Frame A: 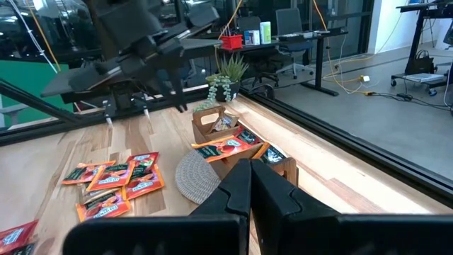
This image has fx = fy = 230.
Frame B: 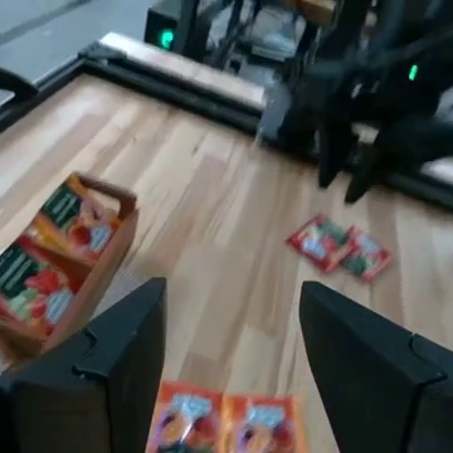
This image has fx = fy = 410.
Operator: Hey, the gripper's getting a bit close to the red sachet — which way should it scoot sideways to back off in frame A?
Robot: right
